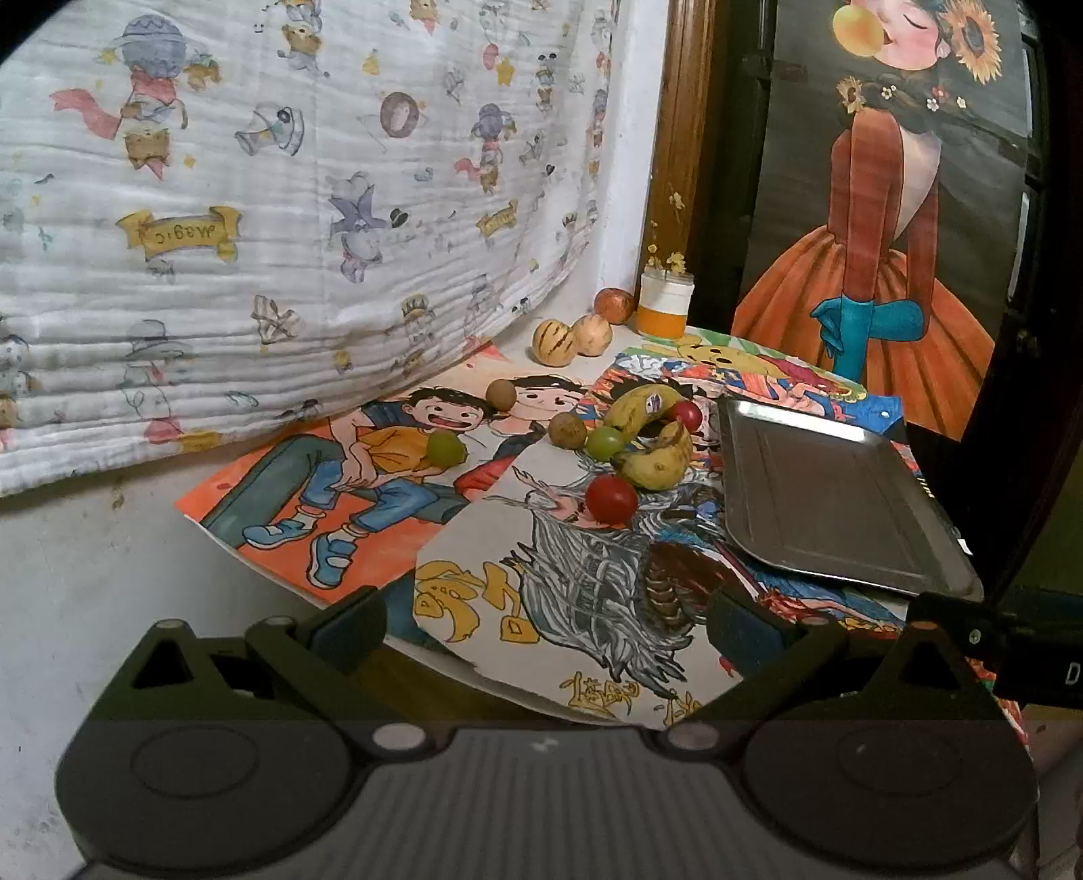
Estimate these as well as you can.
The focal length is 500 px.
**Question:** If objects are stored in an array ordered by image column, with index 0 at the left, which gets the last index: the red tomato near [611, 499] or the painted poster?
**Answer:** The painted poster

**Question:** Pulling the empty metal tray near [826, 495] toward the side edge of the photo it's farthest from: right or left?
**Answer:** Left

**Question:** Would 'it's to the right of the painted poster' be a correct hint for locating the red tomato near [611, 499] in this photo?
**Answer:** No

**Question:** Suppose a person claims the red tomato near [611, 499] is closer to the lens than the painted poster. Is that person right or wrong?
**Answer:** Right

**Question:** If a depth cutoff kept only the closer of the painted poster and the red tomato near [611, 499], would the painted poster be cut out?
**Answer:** Yes

